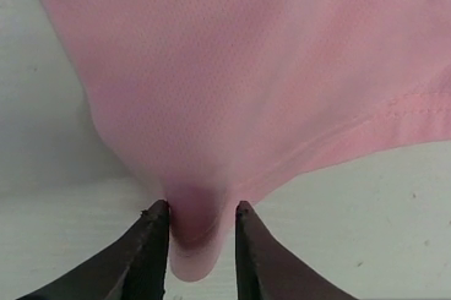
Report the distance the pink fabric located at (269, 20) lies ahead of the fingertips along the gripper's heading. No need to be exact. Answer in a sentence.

Counting only the direction the gripper points, the pink fabric located at (269, 20) is ahead of the jaw tips by 4 cm.

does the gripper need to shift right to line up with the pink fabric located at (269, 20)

Yep.

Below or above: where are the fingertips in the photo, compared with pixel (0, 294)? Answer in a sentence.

The fingertips appear above pixel (0, 294) in the photo.

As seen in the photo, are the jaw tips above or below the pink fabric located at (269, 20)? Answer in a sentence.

The jaw tips appear below the pink fabric located at (269, 20) in the photo.

